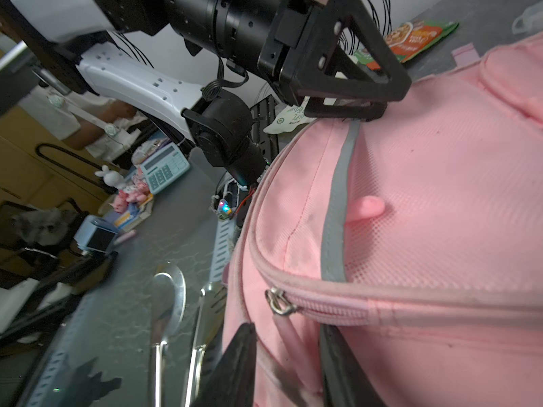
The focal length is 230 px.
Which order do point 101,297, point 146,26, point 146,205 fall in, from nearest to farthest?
1. point 146,26
2. point 101,297
3. point 146,205

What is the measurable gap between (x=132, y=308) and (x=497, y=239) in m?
0.481

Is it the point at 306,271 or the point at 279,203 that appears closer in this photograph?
the point at 306,271

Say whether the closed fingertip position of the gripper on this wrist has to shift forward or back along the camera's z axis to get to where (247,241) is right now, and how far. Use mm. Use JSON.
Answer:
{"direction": "forward", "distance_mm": 36}

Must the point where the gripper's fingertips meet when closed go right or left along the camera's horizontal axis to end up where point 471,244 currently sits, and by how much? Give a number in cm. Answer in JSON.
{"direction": "right", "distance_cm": 6.8}

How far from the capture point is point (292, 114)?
1.602 ft

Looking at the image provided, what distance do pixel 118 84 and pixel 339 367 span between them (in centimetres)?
41.4

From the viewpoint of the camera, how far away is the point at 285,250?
11.5 centimetres

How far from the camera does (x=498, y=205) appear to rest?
0.086 metres

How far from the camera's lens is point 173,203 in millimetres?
561

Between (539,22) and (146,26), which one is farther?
(539,22)

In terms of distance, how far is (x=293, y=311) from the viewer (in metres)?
0.091

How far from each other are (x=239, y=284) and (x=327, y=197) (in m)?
0.065

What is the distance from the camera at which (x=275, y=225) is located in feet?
0.430

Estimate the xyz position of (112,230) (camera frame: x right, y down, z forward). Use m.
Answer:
(-0.394, 0.062, 0.593)

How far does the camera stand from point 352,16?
14.1 cm

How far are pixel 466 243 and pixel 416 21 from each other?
20.59 inches

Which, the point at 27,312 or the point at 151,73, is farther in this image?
the point at 27,312

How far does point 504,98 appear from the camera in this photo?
0.143 m

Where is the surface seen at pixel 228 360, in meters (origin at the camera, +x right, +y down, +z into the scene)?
(-0.013, 0.045, 0.070)

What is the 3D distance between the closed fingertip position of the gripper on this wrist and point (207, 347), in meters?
0.220

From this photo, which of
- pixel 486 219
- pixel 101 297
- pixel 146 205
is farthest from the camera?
pixel 146 205

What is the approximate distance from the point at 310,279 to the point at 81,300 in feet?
2.068

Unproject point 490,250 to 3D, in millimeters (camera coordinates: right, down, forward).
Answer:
(76, 15, 74)

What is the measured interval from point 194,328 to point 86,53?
1.286 feet

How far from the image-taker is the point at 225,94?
1.044 ft

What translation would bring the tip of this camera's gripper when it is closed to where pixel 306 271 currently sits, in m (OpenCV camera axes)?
(0.011, -0.022, 0.006)
